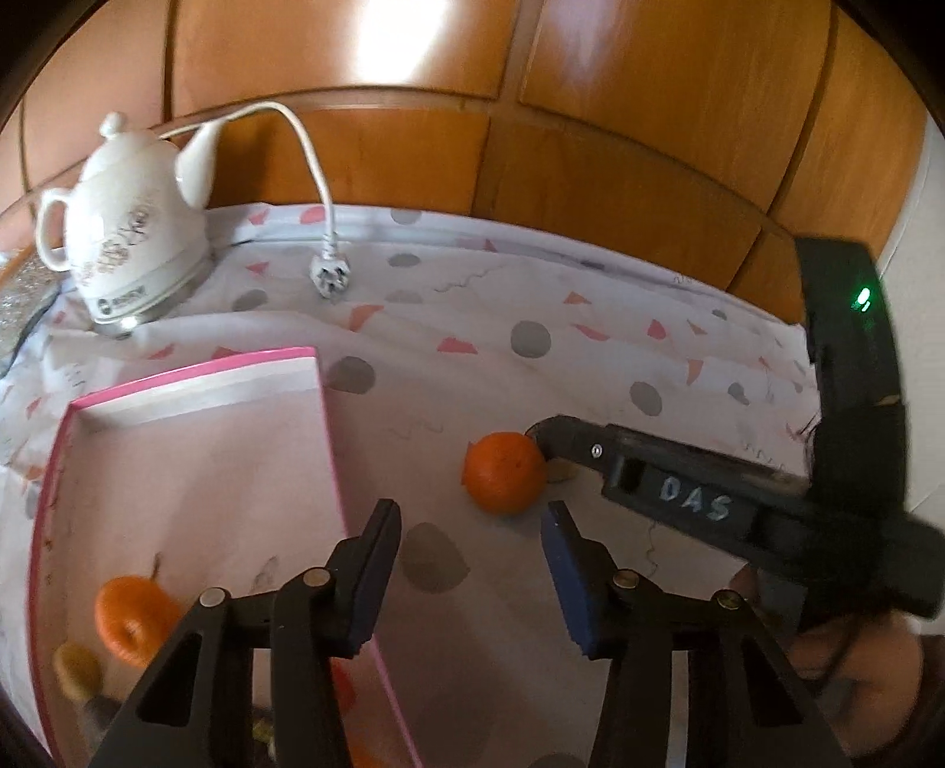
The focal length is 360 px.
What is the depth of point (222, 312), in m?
0.229
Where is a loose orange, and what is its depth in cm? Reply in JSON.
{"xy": [502, 472], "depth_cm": 15.6}
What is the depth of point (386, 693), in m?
0.106
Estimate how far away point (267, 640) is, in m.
0.061
